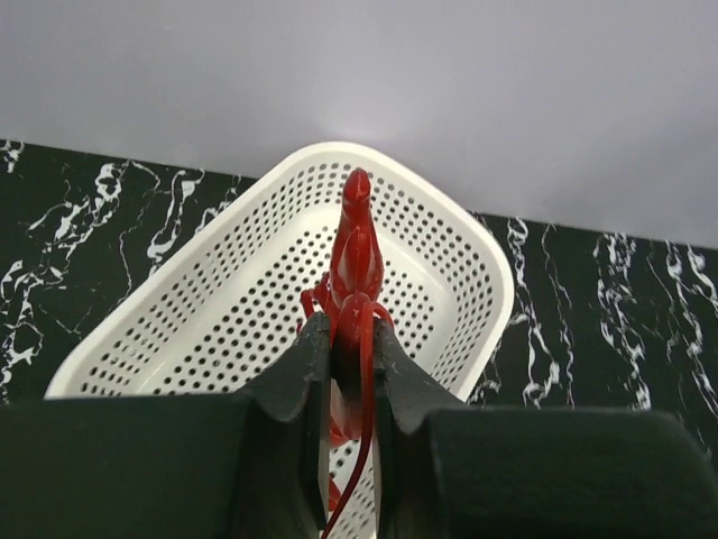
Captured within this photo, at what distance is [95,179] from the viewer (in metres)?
0.44

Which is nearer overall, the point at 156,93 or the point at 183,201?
the point at 156,93

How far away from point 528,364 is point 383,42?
0.34 m

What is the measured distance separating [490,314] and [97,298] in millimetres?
351

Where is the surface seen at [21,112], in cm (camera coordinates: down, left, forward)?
(-14.9, 31.4, 40.1)

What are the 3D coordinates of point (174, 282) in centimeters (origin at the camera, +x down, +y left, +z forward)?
(0.7, 14.4, 33.7)

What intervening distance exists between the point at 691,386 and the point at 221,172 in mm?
573

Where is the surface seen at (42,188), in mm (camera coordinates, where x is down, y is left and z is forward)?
(-83, 311, 422)

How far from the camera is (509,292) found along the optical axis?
0.38 metres

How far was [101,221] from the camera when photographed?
1.381ft

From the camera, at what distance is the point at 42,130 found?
0.42 metres

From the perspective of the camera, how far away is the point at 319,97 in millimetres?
374

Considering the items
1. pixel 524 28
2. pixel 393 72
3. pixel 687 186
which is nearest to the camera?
pixel 524 28

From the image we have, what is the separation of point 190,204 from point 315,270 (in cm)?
14.6

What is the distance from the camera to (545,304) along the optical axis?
0.49m

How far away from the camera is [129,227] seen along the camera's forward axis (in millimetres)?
424

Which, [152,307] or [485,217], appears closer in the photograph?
[152,307]

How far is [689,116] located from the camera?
376 mm

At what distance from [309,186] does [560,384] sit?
1.079ft

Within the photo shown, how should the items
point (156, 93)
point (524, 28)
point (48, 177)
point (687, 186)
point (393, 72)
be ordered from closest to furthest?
point (524, 28), point (393, 72), point (156, 93), point (48, 177), point (687, 186)

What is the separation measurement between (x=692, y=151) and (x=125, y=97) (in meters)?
0.53

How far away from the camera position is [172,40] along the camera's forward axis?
0.33 metres
